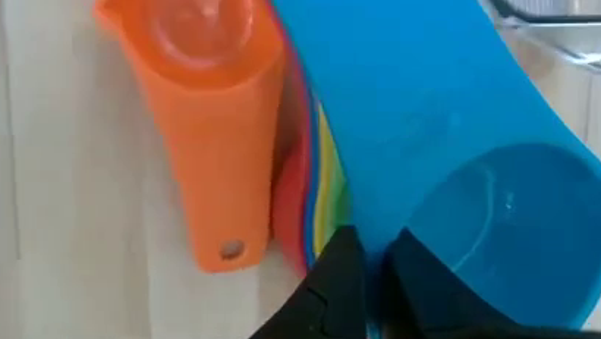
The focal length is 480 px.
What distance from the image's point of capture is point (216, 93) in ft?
0.548

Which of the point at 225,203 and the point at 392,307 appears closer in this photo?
the point at 392,307

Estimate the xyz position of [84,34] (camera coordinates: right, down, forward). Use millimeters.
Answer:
(-79, -49, 173)

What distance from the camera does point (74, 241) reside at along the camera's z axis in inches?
6.94

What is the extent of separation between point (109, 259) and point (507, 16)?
21.2 cm

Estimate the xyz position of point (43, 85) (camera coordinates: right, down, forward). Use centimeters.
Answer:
(-9.2, -3.0, 17.0)

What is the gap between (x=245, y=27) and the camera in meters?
0.179

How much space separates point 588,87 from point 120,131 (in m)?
0.236

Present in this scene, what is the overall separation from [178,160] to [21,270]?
0.068 m

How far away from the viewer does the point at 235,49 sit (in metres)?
0.179

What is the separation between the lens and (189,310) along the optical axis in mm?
191

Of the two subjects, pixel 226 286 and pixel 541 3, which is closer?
pixel 226 286

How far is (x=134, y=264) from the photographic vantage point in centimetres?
18.3

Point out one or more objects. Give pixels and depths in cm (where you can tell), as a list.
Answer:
- light blue cup (504, 231)
- orange cup (198, 85): 16.8 cm

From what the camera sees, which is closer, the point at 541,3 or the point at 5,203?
the point at 5,203

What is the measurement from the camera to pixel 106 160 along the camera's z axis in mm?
178

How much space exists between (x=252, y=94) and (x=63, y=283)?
9.8 cm

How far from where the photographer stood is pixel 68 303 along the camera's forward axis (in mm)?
177
